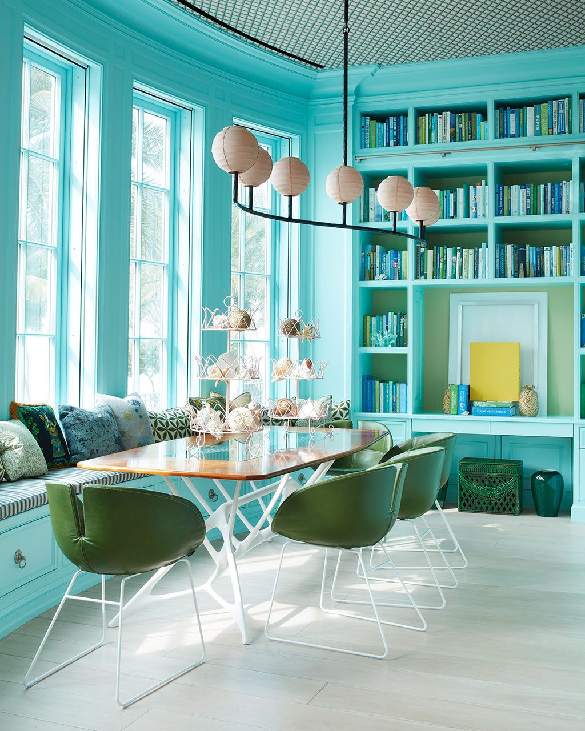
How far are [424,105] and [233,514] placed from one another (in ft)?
14.3

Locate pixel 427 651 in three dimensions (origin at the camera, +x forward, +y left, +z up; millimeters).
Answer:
(3158, -583, -1234)

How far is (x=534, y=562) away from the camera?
4.57 meters

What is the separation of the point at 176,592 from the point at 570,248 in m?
4.20

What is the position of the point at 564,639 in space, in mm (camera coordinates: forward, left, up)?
(3295, -1223, -1236)

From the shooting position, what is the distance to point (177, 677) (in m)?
2.88

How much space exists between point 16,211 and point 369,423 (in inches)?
114

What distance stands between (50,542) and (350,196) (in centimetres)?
244

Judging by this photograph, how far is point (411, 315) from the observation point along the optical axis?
249 inches

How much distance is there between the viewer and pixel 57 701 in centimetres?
268

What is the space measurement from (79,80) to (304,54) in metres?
2.03

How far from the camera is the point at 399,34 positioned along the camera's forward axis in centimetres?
562

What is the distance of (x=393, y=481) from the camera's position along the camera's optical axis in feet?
10.8

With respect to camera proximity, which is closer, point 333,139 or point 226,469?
point 226,469

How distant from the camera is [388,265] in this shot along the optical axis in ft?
21.2

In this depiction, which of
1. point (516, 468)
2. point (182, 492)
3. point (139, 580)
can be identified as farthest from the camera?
point (516, 468)

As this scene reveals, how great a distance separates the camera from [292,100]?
21.2 feet

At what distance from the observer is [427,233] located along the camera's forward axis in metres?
6.64

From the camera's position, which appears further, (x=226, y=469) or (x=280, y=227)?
(x=280, y=227)

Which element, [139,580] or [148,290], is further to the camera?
[148,290]

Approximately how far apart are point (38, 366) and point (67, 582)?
1.43m

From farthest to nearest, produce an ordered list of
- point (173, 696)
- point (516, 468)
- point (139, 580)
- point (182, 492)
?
point (516, 468) → point (182, 492) → point (139, 580) → point (173, 696)

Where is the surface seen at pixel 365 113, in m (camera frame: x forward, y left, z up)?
(6.57, -0.65, 2.26)
